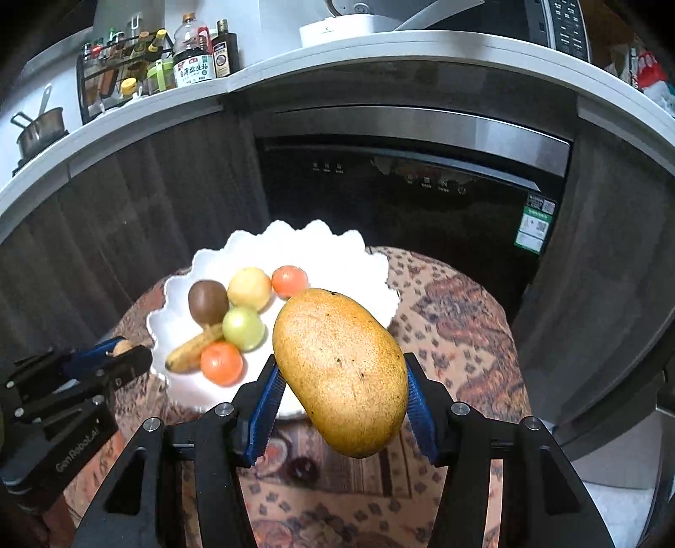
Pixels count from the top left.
How far does the camera sit from the dark oven door at pixel 401,198? No need to be exact. Tell me briefly. I'd estimate 404 mm.
Report the depth value at the mango at pixel 341,371. No need to be exact. Tell me briefly. 91 mm from the camera.
How much distance separates the camera from the point at 199,209? No need to be exact. Tell me briefly. I'd estimate 501 mm.
Where along the depth axis is the point at 367,103, counting from the camera? No need to be exact. Tell me briefly. It's roughly 324 mm from the lens.
